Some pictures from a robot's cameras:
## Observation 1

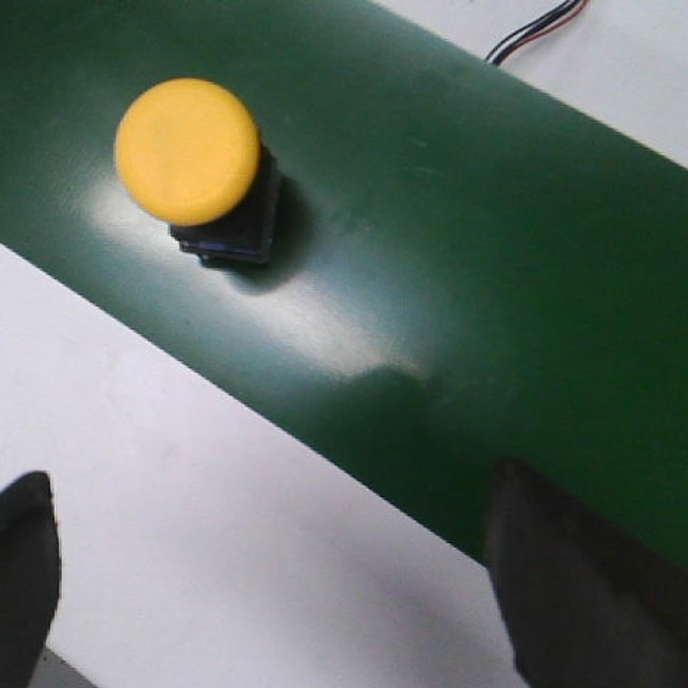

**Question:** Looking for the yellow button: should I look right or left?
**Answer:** left

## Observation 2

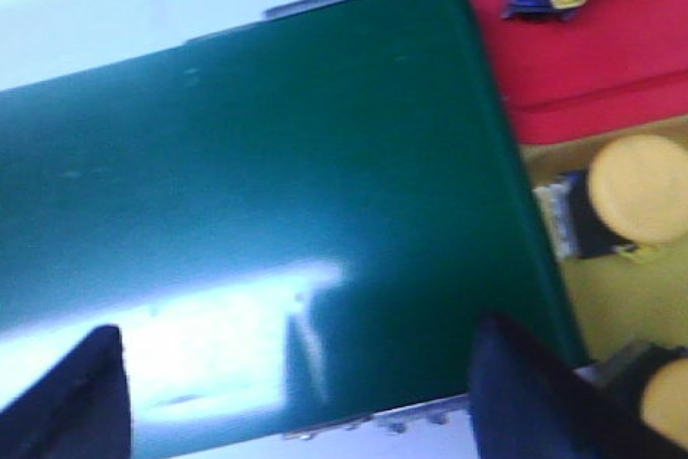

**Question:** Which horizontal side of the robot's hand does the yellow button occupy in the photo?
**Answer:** right

